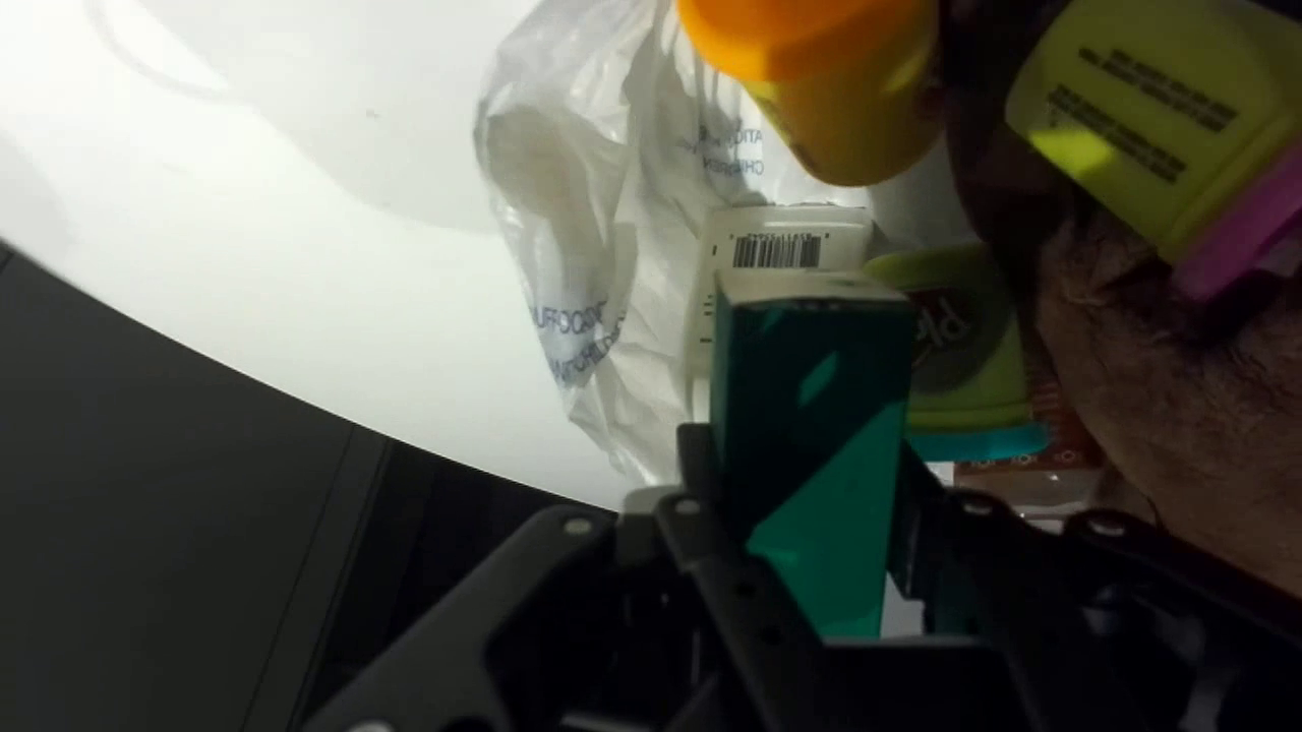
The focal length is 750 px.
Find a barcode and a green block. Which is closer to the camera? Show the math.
Barcode: at (766, 250), depth ≈ 23.0 cm
Green block: at (811, 326), depth ≈ 13.4 cm
Compare the depths: 13.4 < 23.0
Closer to the camera: green block
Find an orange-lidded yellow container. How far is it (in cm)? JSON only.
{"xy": [829, 57], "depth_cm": 13.4}
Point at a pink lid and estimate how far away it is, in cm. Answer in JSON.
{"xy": [1263, 215], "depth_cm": 12.8}
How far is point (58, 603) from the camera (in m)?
0.990
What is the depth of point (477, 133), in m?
0.163
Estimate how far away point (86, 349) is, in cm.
104.8
